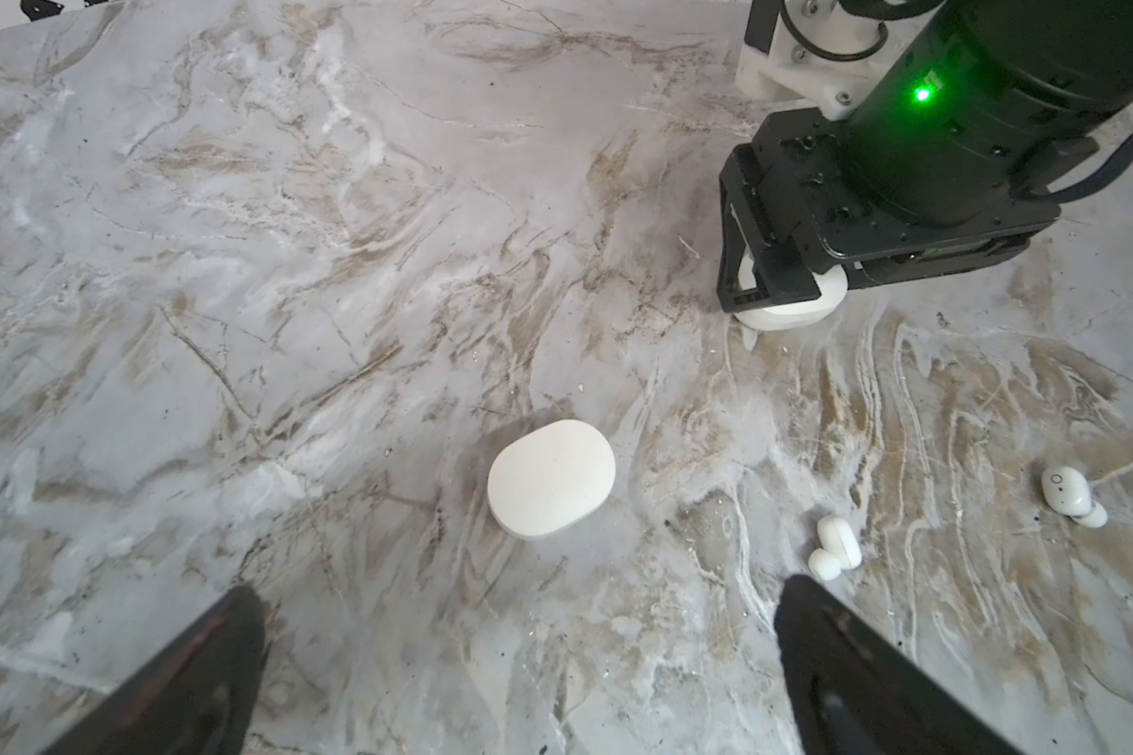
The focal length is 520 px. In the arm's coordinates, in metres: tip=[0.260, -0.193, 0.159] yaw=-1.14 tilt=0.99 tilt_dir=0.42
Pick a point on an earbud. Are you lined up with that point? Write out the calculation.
Earbud: at (1065, 485)
Where the gripper would land, going straight down: (507, 631)
Offset right in the picture ~ 0.262 m
Offset up in the picture ~ 0.052 m
Picture right, in the arm's axes = (cos(yaw), sin(yaw)) = (cos(-1.14), sin(-1.14)) = (0.418, -0.909)
Picture up, in the arm's axes = (-sin(yaw), cos(yaw)) = (0.909, 0.418)
Move = offset right * picture right + offset up * picture up = 0.262 * (0.418, -0.909) + 0.052 * (0.909, 0.418) = (0.157, -0.216) m
Target = tip + move = (0.260, -0.193) + (0.157, -0.216) = (0.417, -0.409) m
Distance to move = sqrt(0.157**2 + (-0.216)**2) = 0.267 m
Lined up (within 0.02 m)? 0.267 >= 0.02, so no
